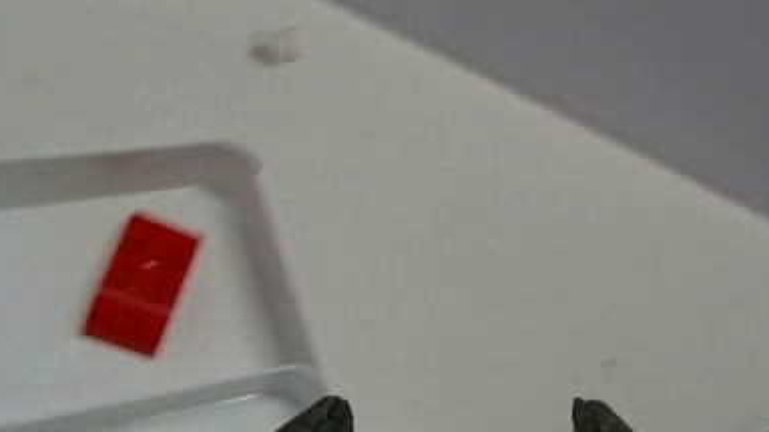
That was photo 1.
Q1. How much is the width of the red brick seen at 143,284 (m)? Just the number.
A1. 0.03

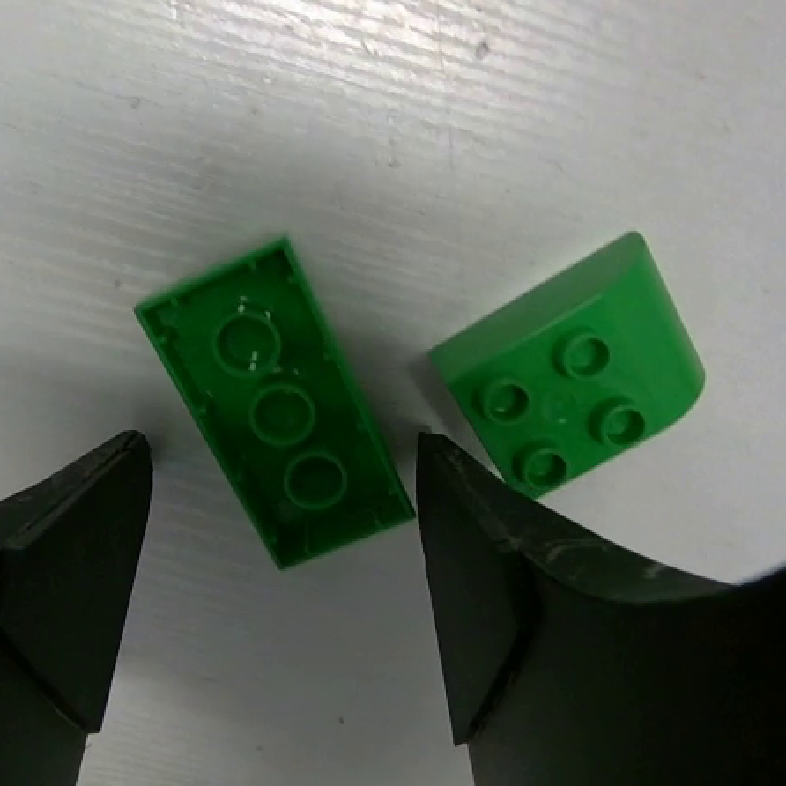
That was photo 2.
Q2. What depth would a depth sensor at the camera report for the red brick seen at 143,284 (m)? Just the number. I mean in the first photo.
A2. 0.33

